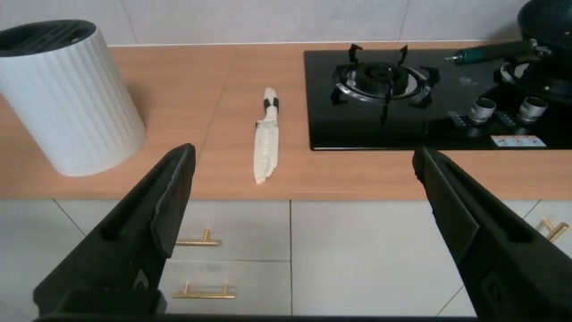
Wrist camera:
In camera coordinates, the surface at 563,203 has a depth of 430 millimetres.
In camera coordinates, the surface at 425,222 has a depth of 483 millimetres.
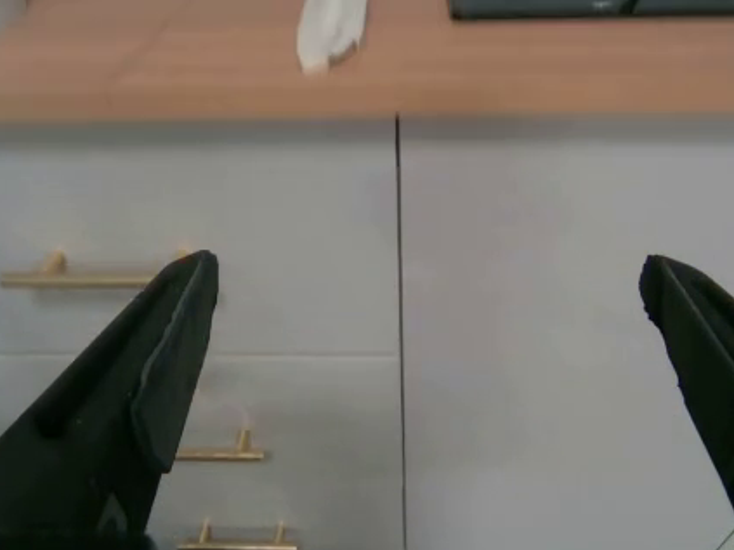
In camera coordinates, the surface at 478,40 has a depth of 325 millimetres.
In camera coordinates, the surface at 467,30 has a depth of 336 millimetres.
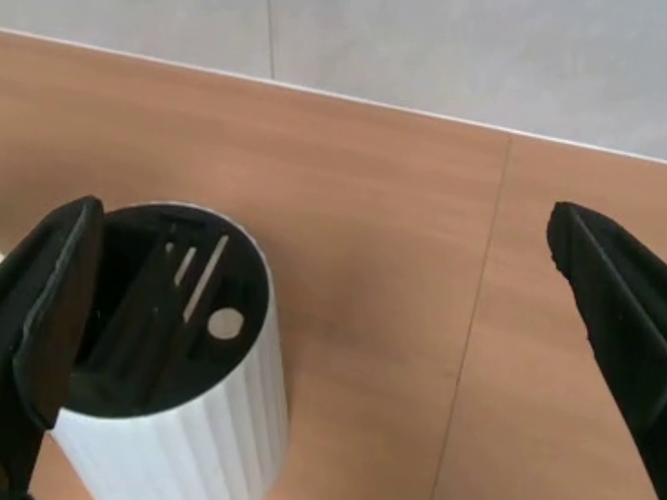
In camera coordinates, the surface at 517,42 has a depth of 650 millimetres.
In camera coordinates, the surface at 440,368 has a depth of 541 millimetres.
